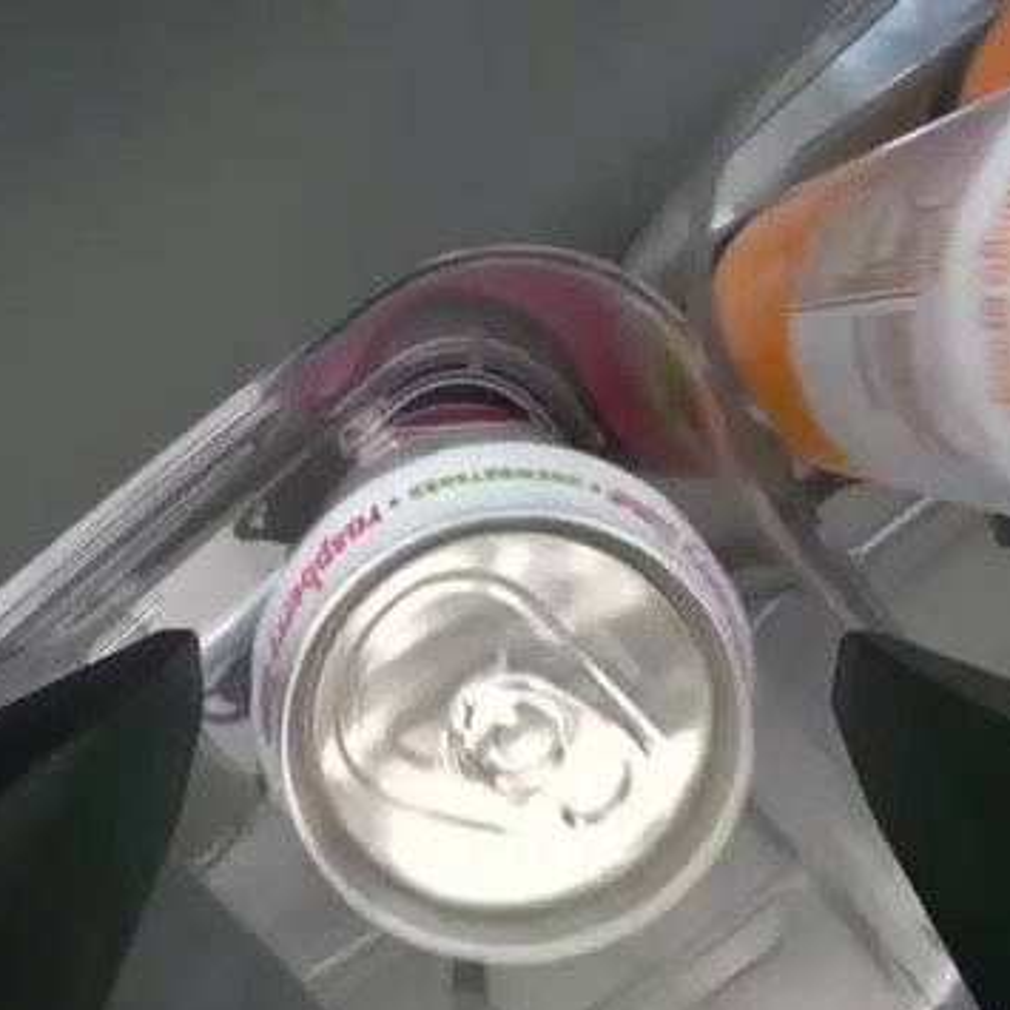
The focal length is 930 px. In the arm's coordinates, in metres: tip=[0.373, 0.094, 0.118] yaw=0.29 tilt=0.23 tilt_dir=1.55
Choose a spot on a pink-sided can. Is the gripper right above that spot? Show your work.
Pink-sided can: pixel (510, 724)
Where the gripper would land: (531, 683)
Gap right in the picture: about -0.004 m
Gap up in the picture: about -0.001 m
Picture right, in the arm's axes = (cos(yaw), sin(yaw)) = (cos(0.29), sin(0.29)) = (0.958, 0.286)
Picture up, in the arm's axes = (-sin(yaw), cos(yaw)) = (-0.286, 0.958)
Move = gap right * picture right + gap up * picture up = -0.004 * (0.958, 0.286) + (-0.001) * (-0.286, 0.958) = (-0.004, -0.002) m
Target = tip + move = (0.373, 0.094) + (-0.004, -0.002) = (0.369, 0.092) m
Distance to move = sqrt((-0.004)^2 + (-0.002)^2) = 0.004 m
Lined up (within 0.02 m)? 0.004 < 0.02, so yes
